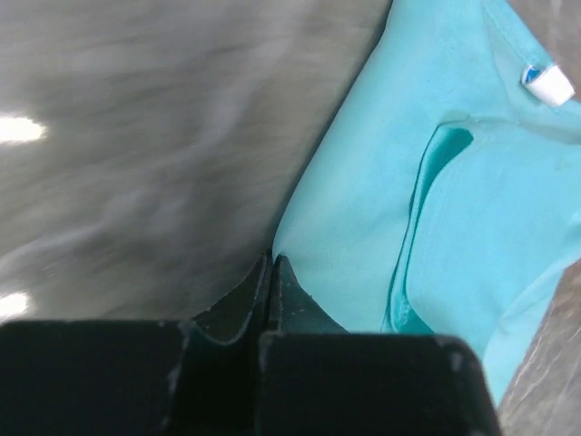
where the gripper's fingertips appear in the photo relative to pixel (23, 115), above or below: below
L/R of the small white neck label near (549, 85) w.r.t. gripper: right
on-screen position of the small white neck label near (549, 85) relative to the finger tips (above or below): above
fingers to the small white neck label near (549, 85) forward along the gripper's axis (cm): 11
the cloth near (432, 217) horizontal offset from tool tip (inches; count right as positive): +3
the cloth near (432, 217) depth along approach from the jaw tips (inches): 2
